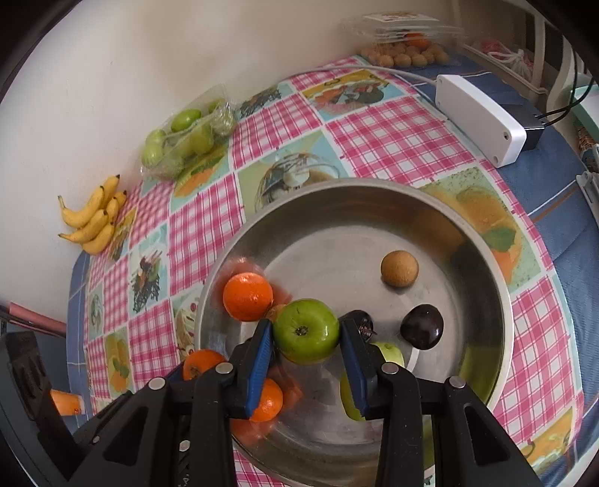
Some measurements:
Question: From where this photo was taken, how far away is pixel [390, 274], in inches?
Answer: 6

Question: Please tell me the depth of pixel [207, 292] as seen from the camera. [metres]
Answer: 0.18

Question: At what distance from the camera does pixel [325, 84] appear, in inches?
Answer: 11

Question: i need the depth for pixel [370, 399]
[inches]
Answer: 3

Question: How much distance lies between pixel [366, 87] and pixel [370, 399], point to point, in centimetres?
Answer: 34

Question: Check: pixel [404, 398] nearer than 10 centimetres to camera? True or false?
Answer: True

